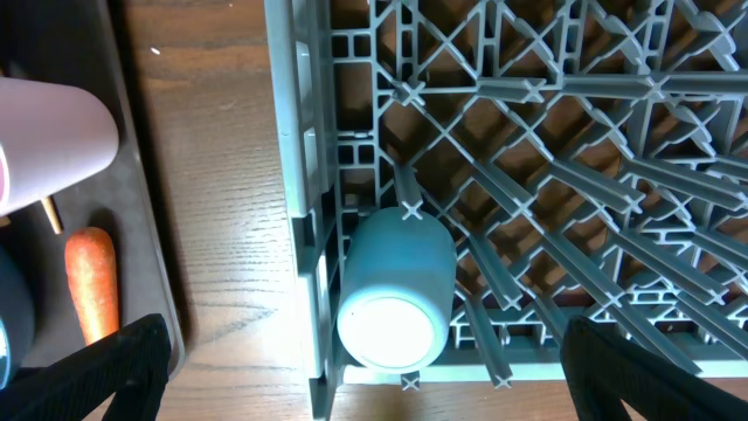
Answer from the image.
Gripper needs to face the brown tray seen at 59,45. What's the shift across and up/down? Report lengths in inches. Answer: 8.1 inches left, then 2.6 inches up
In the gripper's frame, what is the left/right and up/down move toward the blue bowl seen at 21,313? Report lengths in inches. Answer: 10.4 inches left, then 4.7 inches down
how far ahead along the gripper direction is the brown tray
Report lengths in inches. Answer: 7.6 inches
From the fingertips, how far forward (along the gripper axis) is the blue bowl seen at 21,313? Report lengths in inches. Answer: 5.9 inches
